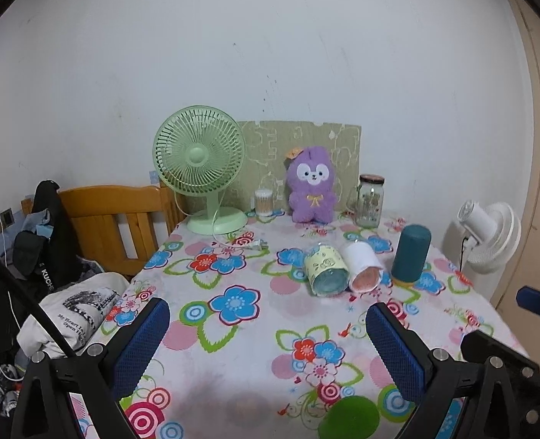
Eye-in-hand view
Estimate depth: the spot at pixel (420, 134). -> Around 65.4 centimeters.
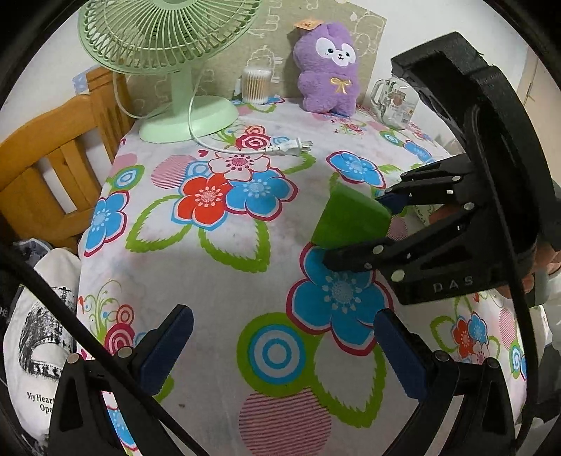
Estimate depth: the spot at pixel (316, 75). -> Around 30.5 centimeters.
